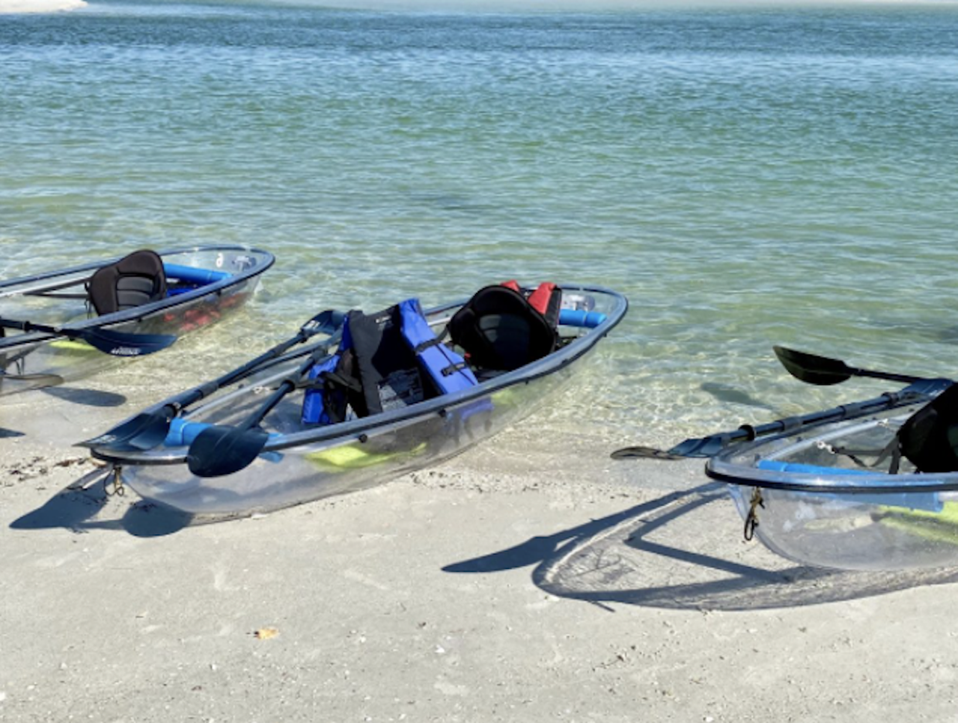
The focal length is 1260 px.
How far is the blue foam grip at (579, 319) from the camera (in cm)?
864.1
